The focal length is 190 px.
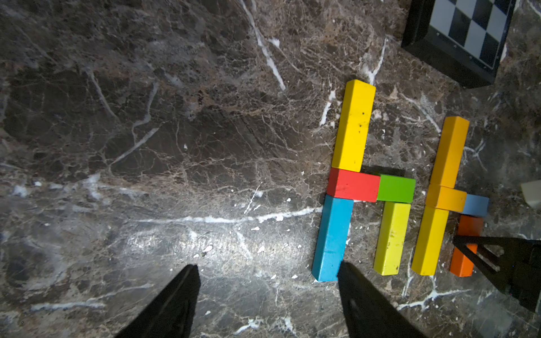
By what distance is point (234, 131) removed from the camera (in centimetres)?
18.0

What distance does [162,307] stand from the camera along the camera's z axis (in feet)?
0.220

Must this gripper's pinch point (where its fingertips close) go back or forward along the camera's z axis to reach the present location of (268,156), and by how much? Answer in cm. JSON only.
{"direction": "forward", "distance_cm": 9.8}

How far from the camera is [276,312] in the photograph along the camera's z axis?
213 mm

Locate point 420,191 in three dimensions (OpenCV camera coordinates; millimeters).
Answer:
(218, 37, 268)

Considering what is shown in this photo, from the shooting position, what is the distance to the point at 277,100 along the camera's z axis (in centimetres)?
19.0

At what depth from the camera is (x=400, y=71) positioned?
23.5 centimetres

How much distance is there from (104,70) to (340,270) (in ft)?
0.674

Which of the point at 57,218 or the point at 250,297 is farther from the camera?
the point at 250,297

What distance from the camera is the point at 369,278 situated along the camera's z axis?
0.253 metres

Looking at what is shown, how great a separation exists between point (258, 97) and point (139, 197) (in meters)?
0.134

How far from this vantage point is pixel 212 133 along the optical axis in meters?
0.174

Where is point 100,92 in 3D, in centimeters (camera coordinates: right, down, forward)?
(-12.8, -5.2, 14.6)

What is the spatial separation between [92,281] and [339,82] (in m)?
0.289

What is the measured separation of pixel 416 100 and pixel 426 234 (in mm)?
173

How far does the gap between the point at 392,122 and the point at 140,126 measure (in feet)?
0.905

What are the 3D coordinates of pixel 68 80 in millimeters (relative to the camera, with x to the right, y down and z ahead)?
(-146, -58, 139)

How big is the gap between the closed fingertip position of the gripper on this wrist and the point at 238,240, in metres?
0.103

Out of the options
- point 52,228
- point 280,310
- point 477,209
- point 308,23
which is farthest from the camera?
point 477,209

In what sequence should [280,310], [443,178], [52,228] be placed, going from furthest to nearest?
[443,178], [280,310], [52,228]

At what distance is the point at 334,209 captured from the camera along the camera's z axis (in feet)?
0.675

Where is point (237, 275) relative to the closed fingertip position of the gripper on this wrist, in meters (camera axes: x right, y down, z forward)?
(-0.030, 0.057, 0.099)

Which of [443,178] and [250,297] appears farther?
[443,178]

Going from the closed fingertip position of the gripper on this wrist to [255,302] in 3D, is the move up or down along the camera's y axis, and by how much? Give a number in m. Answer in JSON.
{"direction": "down", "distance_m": 0.088}

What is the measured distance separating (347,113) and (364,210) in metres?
0.117

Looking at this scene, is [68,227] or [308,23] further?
[308,23]

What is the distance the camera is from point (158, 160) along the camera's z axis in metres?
0.162
